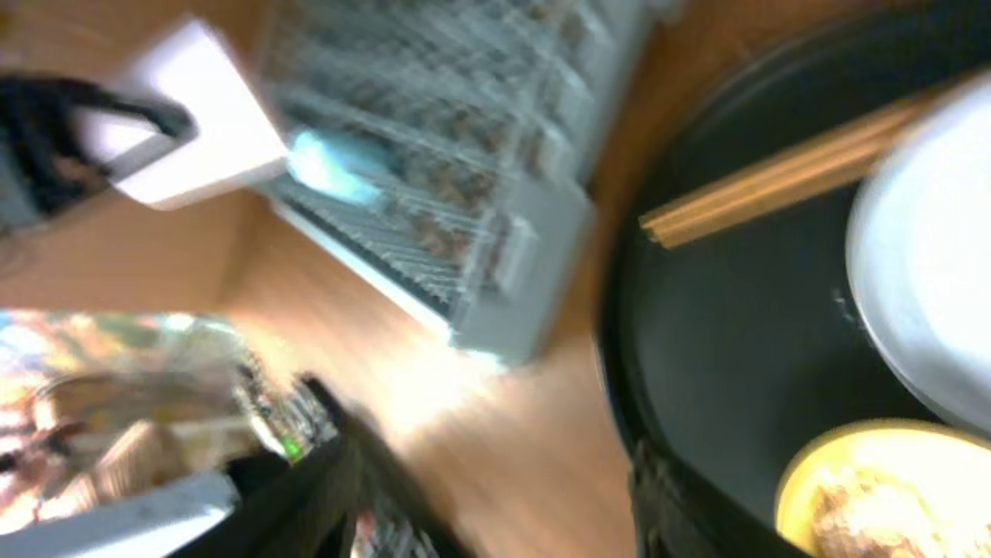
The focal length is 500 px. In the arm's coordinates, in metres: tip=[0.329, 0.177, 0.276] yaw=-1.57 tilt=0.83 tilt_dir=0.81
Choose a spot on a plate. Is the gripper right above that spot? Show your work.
Plate: pixel (934, 456)
Spot straight below the gripper: (777, 371)
Gap right in the picture ≈ 0.072 m
Gap up in the picture ≈ -0.035 m
Picture right, in the arm's axes = (cos(yaw), sin(yaw)) = (cos(-1.57), sin(-1.57)) = (0.001, -1.000)
Picture up, in the arm's axes = (-sin(yaw), cos(yaw)) = (1.000, 0.001)
Move = gap right × picture right + gap up × picture up = 0.072 × (0.001, -1.000) + (-0.035) × (1.000, 0.001) = (-0.035, -0.072) m
New position = tip + move = (0.329, 0.177) + (-0.035, -0.072) = (0.294, 0.105) m
Distance to move = √((-0.035)² + (-0.072)²) = 0.080 m
Lined up (within 0.02 m)? 0.080 ≥ 0.02, so no
